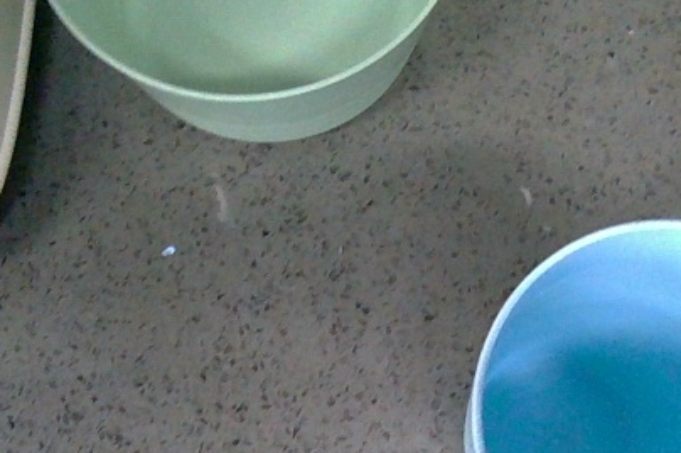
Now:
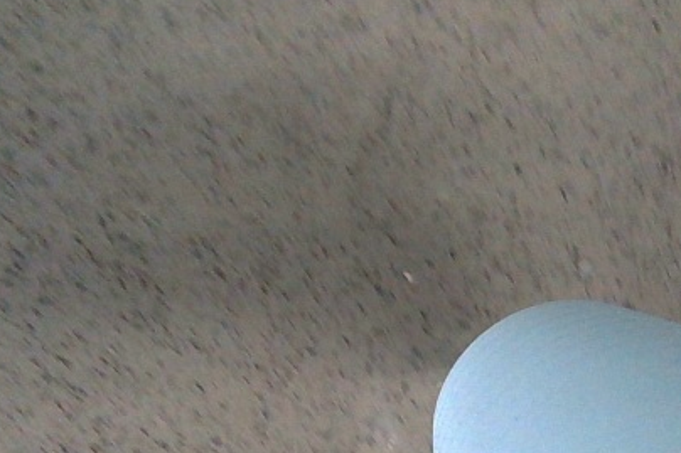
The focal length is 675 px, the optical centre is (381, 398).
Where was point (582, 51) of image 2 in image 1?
out of view
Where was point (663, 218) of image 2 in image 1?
out of view
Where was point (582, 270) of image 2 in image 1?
out of view
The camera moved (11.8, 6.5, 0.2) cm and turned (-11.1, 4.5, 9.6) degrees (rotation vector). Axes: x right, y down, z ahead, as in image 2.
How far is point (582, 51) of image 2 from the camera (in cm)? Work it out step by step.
Match in image 1: out of view, so can't triangulate
Estimated depth ~ 21.9 cm
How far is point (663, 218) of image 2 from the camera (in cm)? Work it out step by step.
Match in image 1: out of view, so can't triangulate
Estimated depth ~ 22.3 cm
